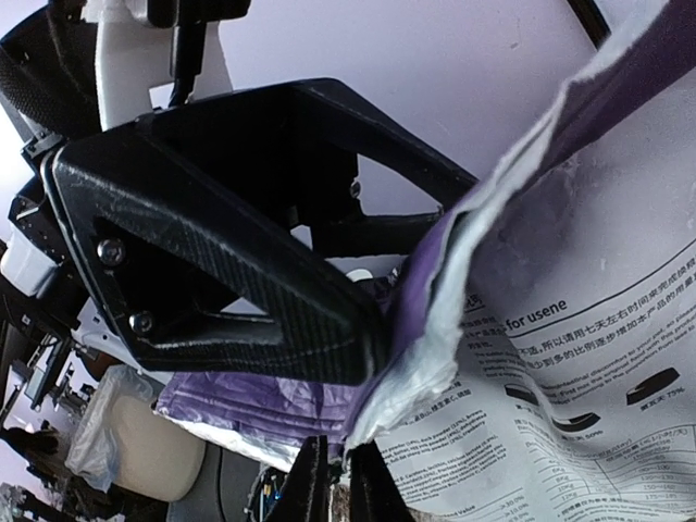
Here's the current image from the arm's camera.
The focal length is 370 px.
1. Seen from the camera, which is farther off, the spot at (452, 22) or the spot at (108, 116)? Return JSON.
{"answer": "spot at (452, 22)"}
2. Looking at this photo, what's the depth of the spot at (133, 187)? Answer in inches. Return JSON.
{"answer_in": 2.6}
3. Need depth of the spot at (219, 311) from the camera. Answer in inches. Return JSON.
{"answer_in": 3.9}
4. I need to know which is nearer the camera, the spot at (65, 398) or the spot at (633, 295). Return JSON.
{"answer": "spot at (633, 295)"}
